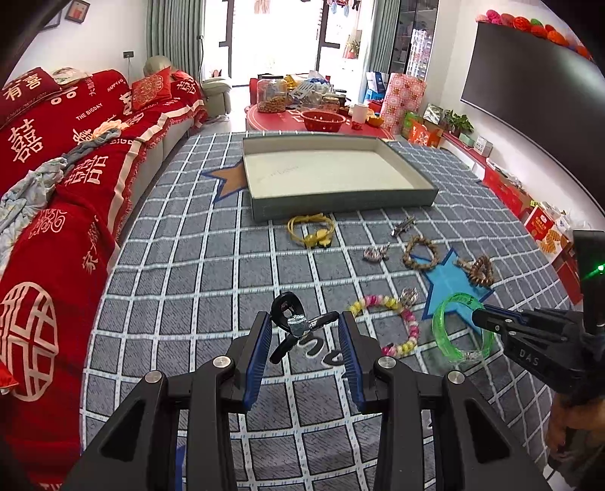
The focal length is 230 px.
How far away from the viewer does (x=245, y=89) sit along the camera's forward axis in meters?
3.38

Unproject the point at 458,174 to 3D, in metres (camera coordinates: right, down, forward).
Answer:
(0.387, -0.213, 0.472)

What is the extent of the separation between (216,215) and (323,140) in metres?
0.27

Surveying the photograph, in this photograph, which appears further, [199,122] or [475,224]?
[199,122]

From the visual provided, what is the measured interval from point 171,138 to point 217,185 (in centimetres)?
143.5

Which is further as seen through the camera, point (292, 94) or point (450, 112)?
point (450, 112)

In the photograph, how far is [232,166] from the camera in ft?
1.21

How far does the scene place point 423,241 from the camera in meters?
0.28

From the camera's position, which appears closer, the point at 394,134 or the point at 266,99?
the point at 266,99

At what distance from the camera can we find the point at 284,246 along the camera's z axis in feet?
0.83

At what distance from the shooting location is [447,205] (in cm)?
35.6

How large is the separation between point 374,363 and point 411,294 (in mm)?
167

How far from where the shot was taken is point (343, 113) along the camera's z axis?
109.8 cm

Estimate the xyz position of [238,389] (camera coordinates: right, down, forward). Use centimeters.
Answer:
(-2.2, 4.2, 6.5)

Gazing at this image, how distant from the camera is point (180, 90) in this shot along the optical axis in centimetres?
140.4

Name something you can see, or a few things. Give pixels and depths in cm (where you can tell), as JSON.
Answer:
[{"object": "red-covered sofa", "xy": [63, 217]}, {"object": "basket", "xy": [323, 120]}, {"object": "black hair clip", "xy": [293, 325], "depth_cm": 11.6}, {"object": "empty grey-green tray", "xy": [340, 198], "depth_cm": 28.2}, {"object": "yellow bracelet", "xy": [312, 232]}]

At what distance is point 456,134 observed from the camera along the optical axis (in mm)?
1804

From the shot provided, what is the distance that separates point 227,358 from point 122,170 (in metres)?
1.06
